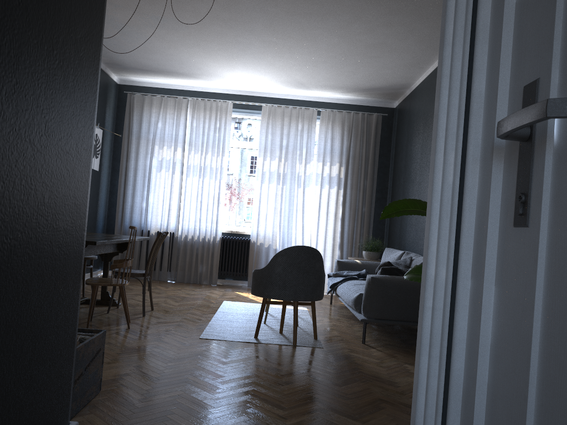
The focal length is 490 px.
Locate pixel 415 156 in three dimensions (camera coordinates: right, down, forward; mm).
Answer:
(1689, -819, 6280)

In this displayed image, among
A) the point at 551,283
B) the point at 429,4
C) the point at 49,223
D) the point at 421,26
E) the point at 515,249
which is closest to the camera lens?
the point at 551,283

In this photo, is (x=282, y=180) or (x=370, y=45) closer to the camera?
(x=370, y=45)

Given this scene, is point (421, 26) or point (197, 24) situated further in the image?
point (197, 24)

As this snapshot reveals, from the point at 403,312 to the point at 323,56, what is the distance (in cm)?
323

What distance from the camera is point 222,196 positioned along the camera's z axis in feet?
24.2

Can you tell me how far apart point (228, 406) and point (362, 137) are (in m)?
5.60

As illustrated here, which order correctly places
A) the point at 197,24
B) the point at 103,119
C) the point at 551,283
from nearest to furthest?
1. the point at 551,283
2. the point at 197,24
3. the point at 103,119

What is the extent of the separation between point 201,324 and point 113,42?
3.64 meters

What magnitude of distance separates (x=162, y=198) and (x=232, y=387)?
5.00 metres

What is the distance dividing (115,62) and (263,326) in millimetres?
4313

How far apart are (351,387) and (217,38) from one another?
4126 mm

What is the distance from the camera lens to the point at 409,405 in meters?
2.75

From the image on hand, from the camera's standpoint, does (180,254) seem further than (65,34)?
Yes

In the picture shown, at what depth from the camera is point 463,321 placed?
82 cm

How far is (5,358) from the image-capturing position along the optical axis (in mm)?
1448

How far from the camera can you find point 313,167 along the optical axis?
7820 millimetres

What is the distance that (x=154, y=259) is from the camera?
15.9 ft

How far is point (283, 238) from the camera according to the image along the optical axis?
7358 millimetres

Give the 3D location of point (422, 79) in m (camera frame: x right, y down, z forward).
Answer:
(1.76, -1.78, 6.21)

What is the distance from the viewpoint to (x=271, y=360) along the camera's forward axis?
345cm

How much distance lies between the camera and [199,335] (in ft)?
13.2

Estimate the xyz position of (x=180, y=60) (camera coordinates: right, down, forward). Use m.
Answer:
(-1.34, -2.08, 6.37)
